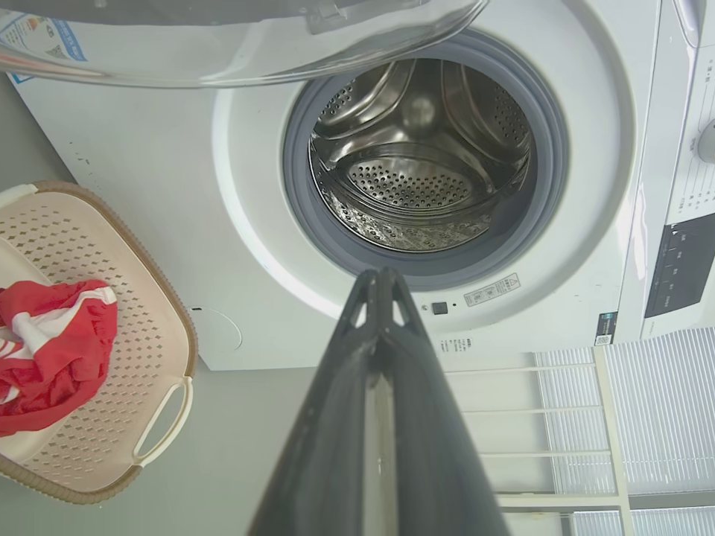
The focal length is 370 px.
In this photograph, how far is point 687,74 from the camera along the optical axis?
0.324 meters

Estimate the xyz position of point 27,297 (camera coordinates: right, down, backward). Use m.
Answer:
(-0.344, 0.031, -0.396)

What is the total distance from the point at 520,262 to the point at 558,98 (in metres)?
0.213

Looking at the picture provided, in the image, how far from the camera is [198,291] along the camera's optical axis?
60.6cm

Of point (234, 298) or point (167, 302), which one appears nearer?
point (167, 302)

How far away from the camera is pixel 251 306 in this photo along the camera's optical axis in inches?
23.82

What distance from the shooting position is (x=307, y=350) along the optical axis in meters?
0.646

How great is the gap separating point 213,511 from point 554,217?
2.642 ft

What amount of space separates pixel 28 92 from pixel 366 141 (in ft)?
1.873

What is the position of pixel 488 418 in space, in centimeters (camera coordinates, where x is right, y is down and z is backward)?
(71.3, 82.0, -196.3)

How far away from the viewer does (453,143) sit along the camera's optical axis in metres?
0.794

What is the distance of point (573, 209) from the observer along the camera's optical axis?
1.420ft

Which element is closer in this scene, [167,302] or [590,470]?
[167,302]

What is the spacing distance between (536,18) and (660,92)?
5.83 inches

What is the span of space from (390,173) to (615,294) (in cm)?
54.0

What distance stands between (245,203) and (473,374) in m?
1.824

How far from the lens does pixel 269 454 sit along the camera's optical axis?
92.5 centimetres

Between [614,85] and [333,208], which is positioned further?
[333,208]

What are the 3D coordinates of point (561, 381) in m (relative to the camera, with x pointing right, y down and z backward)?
(1.092, 0.615, -1.901)

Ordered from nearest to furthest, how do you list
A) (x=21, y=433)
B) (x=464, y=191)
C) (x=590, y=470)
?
(x=21, y=433)
(x=464, y=191)
(x=590, y=470)

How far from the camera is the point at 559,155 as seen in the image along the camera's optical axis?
40.0 cm

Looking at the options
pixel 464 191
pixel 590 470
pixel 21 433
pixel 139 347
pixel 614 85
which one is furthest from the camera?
pixel 590 470

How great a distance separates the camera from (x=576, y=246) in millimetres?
459
